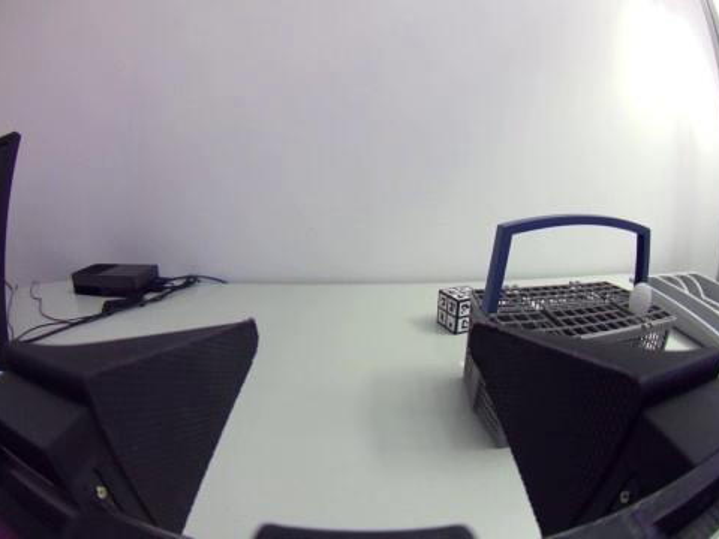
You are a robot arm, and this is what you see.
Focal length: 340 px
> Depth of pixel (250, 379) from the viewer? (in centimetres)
Somewhere near 41.1cm.
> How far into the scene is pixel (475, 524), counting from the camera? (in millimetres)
Close to 198mm.
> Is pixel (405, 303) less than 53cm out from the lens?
no
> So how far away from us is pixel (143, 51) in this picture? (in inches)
Close to 26.0in.
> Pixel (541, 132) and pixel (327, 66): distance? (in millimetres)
Estimated: 556mm.
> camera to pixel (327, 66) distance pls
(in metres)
Somewhere near 0.688m.
